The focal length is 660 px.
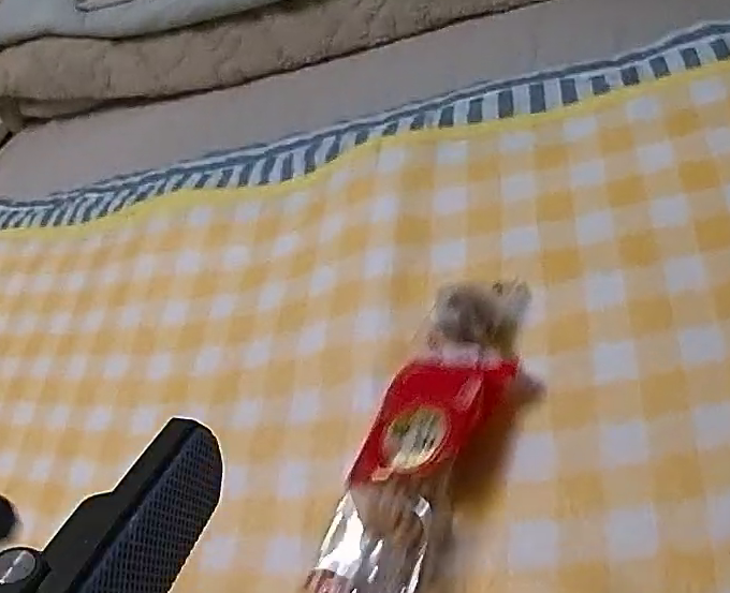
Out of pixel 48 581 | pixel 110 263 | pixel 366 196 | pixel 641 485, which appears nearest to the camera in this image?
pixel 48 581

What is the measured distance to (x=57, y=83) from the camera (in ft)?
2.219

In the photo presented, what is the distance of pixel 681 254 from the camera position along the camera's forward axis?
11.01 inches

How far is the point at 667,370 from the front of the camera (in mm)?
252

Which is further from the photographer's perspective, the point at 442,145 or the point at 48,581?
the point at 442,145

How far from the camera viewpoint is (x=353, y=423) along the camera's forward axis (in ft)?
1.009

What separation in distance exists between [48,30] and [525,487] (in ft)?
2.261

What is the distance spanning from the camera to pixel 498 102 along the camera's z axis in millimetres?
403

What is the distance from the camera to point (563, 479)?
24.6 centimetres

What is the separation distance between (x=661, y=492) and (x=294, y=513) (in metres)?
0.160

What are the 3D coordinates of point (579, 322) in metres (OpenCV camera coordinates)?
(0.095, 0.012, 0.285)

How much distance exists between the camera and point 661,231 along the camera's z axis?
0.291 m

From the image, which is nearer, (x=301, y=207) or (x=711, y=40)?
(x=711, y=40)

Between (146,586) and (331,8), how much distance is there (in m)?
0.565

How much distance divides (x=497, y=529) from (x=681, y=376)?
9.7cm

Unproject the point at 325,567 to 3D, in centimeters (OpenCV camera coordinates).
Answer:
(-1.9, 11.1, 25.7)

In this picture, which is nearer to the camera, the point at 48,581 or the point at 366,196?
the point at 48,581

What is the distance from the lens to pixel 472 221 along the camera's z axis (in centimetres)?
34.8

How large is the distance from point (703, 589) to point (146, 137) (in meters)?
0.596

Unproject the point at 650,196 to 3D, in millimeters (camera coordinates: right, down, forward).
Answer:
(141, -49, 306)

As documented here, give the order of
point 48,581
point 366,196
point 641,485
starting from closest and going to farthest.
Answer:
1. point 48,581
2. point 641,485
3. point 366,196

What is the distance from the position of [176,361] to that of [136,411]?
0.039 metres

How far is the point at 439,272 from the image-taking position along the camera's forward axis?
337 millimetres
